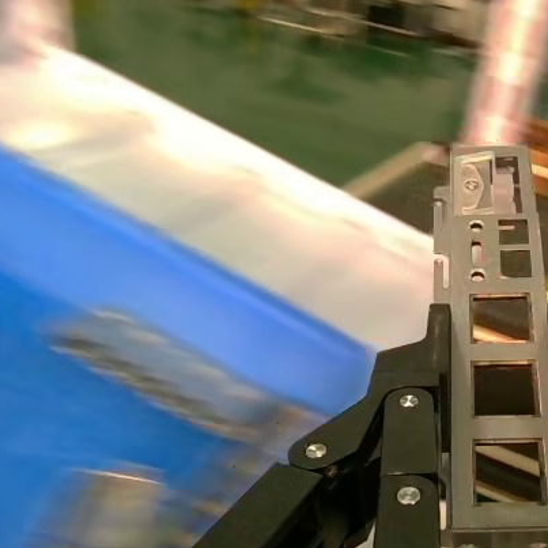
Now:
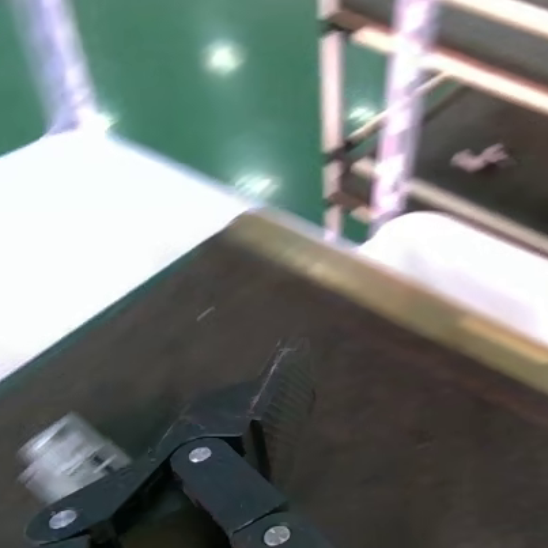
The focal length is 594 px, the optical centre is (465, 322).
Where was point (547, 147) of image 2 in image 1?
hidden
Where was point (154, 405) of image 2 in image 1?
out of view
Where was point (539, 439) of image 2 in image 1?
out of view
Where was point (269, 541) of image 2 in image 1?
on the gripper
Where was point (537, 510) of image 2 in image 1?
out of view
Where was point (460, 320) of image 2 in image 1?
out of view
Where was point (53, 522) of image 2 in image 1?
on the gripper
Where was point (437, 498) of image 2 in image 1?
out of view
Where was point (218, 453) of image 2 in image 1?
on the gripper
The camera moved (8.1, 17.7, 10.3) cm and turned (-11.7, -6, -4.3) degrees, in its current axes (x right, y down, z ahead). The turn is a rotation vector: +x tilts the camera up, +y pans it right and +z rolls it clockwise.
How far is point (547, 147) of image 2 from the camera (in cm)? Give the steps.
Same point in image 1: hidden, so can't triangulate
Depth ≈ 131.6 cm
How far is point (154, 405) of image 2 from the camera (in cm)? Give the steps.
Same point in image 1: out of view, so can't triangulate
Depth ≈ 36.1 cm
